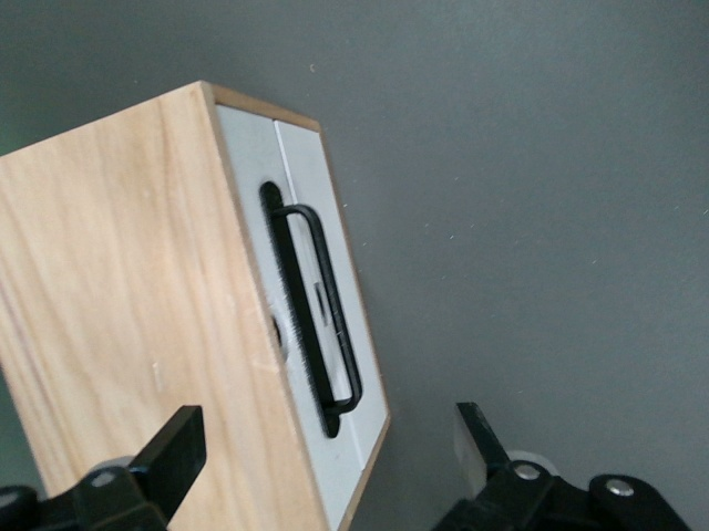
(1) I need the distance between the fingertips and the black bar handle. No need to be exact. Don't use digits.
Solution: eighteen centimetres
